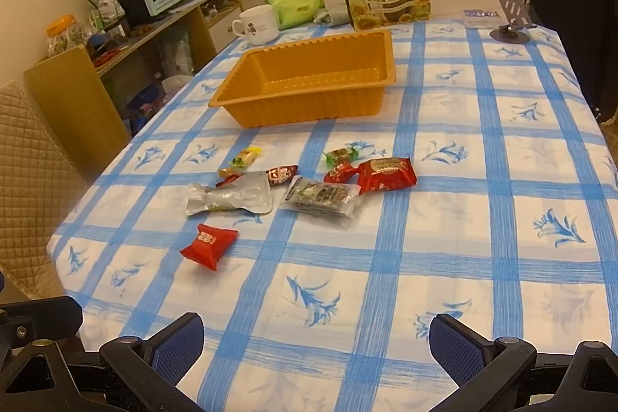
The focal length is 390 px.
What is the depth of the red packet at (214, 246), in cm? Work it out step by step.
Physical span ≈ 3.6 cm
Endpoints: (197, 235), (225, 253)
Span in the image = sqrt((225 - 197)^2 + (253 - 235)^2) = 33 px
Distance from the camera = focal length * physical span / span in the image = 390 * 3.6 / 33 = 42.5 cm
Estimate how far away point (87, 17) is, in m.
1.203
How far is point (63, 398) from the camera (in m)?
0.057
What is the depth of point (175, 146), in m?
0.617
